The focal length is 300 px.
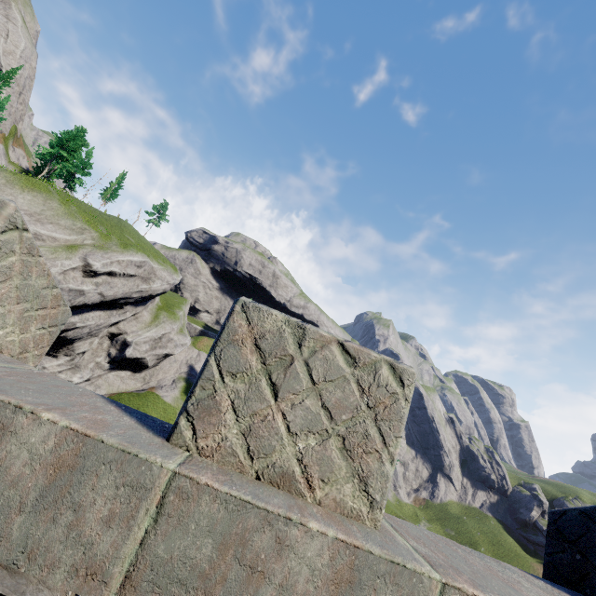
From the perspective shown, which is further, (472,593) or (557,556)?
(557,556)

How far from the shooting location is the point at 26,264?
230cm

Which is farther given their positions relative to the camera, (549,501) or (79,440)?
(549,501)

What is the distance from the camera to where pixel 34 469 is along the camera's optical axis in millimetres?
1309

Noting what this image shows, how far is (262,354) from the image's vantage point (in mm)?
1937

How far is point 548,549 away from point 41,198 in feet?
145

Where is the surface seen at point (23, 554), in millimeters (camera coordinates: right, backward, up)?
(-1123, -1221, -1051)

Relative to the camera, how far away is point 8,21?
56.1m

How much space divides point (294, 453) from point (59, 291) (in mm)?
2549

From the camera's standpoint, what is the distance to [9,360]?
2121 mm

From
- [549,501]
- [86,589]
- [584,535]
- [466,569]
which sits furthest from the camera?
[549,501]

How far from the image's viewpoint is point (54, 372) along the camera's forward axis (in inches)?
1476

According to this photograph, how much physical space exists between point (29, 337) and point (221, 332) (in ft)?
6.38

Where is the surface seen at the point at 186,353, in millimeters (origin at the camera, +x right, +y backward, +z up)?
(-21274, -56969, -10593)

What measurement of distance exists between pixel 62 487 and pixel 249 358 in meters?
1.04

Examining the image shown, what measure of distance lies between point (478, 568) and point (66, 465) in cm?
234

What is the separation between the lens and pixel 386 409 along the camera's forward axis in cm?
193

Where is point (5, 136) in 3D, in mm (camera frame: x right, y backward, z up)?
(-51690, -52594, 28516)

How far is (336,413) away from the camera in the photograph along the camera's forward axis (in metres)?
1.89

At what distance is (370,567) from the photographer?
1361 millimetres

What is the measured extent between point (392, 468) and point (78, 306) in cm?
4107

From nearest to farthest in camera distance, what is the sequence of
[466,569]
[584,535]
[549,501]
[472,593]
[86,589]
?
[86,589] → [472,593] → [466,569] → [584,535] → [549,501]

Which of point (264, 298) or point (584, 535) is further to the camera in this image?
point (264, 298)
